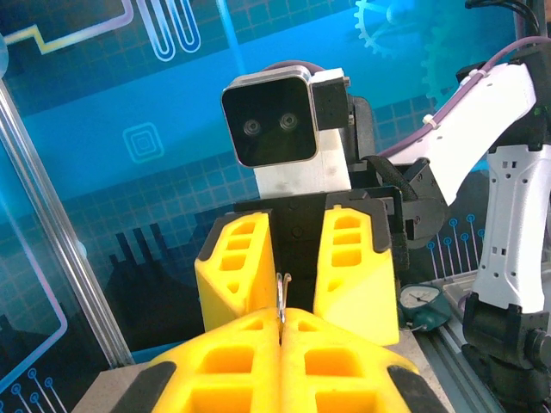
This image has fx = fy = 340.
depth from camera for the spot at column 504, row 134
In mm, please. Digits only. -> 389
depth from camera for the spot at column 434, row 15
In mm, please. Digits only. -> 615
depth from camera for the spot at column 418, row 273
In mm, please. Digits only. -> 741
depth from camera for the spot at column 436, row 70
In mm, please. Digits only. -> 639
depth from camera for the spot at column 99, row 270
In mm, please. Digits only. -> 789
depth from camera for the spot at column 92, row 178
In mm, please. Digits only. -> 728
